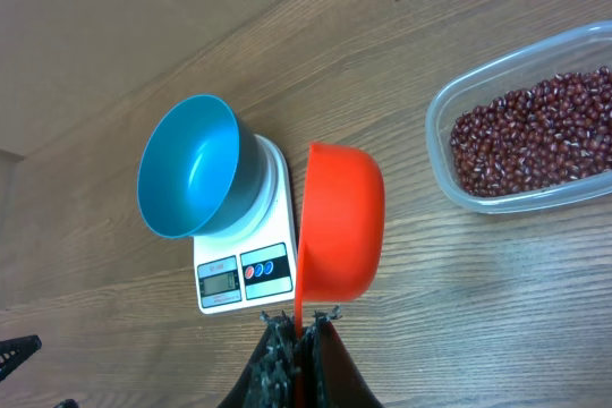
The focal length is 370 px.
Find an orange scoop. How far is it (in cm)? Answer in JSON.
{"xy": [342, 213], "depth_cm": 9.5}
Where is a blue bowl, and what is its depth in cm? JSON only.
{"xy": [204, 159], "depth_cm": 48.1}
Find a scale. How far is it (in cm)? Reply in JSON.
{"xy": [244, 256], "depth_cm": 43.9}
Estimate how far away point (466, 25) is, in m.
0.38
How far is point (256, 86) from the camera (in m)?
0.53
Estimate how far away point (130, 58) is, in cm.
63.5
